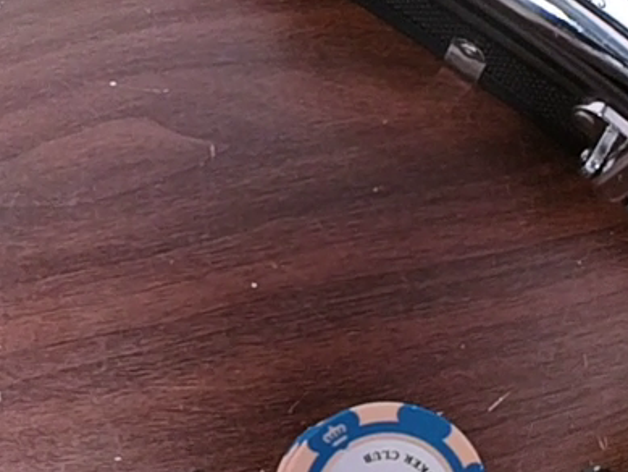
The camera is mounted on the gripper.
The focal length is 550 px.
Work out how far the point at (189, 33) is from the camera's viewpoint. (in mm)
roughly 148 mm
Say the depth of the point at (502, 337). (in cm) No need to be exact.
roughly 13 cm
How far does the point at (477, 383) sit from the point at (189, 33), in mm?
roughly 123 mm
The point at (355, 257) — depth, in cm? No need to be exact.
roughly 13 cm
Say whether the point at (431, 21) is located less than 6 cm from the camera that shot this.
no
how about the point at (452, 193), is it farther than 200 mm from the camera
no
